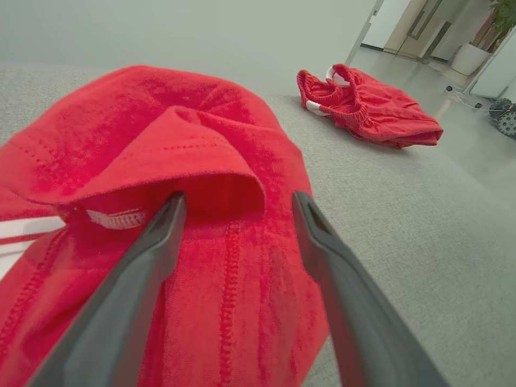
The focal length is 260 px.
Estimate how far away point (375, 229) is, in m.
0.225
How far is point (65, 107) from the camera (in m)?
0.088
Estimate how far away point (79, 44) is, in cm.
49.4
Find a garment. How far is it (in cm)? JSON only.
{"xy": [371, 109], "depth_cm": 32.5}
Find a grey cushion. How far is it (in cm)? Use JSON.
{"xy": [472, 280], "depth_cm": 22.9}
